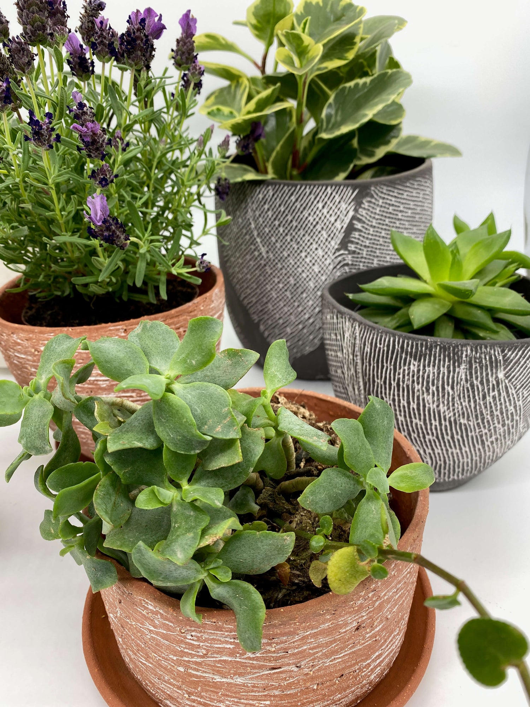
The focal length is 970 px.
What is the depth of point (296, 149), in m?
0.728
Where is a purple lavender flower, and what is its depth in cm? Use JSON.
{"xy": [186, 43], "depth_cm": 57.2}
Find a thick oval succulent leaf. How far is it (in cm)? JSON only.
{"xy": [255, 550], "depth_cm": 40.2}
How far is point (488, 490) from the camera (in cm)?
64.2
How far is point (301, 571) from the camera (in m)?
0.438
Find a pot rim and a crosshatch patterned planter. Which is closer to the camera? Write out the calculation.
Pot rim: pixel (313, 602), depth: about 41.1 cm
Crosshatch patterned planter: pixel (310, 251), depth: about 68.4 cm
Depths: 41.1 < 68.4
Answer: pot rim
